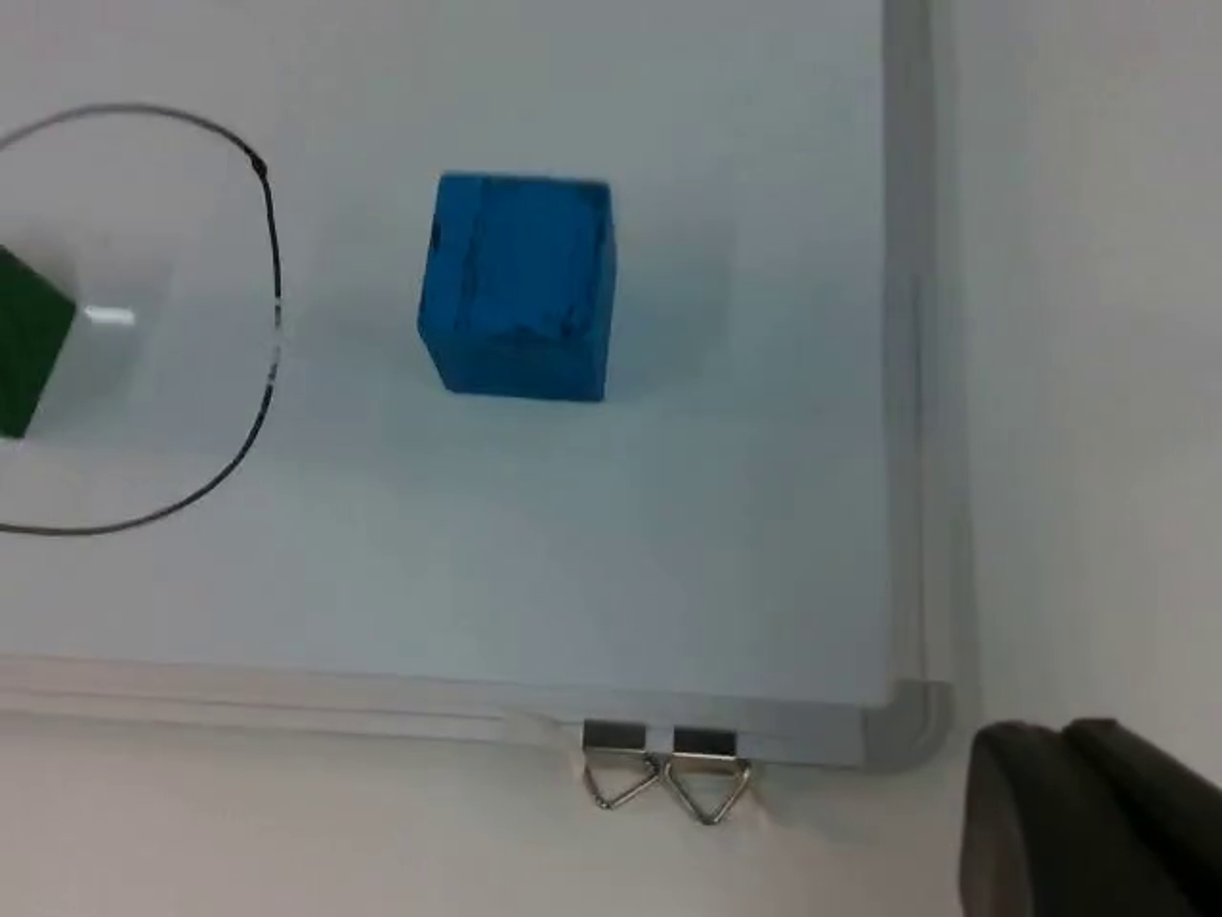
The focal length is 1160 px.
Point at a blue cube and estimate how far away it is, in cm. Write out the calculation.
Pixel: (520, 276)
Edge pixels: (509, 394), (526, 179)
Apparent size = sqrt((526 - 509)^2 + (394 - 179)^2) = 216 px
Real size ≈ 6.3 cm
Depth = focal length * real size / apparent size = 1160 * 6.3 / 216 = 33.8 cm
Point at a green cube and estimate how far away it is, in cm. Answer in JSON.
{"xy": [35, 314], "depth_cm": 36.1}
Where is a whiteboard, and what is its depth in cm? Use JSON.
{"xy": [684, 533], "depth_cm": 34.3}
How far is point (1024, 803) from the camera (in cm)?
10.0
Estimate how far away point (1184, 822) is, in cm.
9.6
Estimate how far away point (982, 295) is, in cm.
36.9
